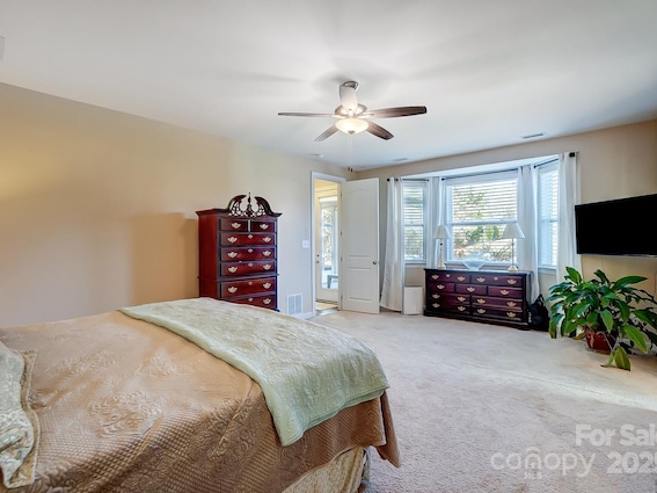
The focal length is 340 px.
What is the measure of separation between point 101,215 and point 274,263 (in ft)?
5.98

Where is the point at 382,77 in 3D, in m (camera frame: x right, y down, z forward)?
(0.43, -1.36, 2.69)

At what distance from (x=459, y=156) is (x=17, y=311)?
5640mm

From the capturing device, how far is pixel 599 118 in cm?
373

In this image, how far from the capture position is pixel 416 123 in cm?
378

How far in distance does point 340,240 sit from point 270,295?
240cm

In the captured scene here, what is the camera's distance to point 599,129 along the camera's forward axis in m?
4.08

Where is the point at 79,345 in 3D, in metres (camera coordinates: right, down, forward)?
(-1.20, 0.47, 1.60)

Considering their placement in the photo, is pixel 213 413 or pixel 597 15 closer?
pixel 213 413

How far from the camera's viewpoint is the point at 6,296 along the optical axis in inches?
107

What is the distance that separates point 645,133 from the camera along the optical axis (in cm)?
384

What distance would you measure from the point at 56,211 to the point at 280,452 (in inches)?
120

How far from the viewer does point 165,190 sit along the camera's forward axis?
3.70 metres

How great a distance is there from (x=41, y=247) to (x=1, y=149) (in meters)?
0.84

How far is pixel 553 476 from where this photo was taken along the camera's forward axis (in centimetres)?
174

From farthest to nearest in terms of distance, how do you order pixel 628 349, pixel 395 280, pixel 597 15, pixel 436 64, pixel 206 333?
pixel 395 280
pixel 628 349
pixel 436 64
pixel 597 15
pixel 206 333

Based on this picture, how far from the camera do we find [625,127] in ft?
12.9

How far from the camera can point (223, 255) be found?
3.59m

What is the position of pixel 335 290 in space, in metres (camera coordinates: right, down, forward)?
(0.13, 0.88, 6.71)

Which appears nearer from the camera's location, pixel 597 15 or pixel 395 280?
pixel 597 15

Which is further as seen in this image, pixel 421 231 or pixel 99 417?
pixel 421 231

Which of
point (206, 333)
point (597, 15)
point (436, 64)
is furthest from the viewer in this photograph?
point (436, 64)

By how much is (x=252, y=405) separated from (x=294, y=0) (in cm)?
204
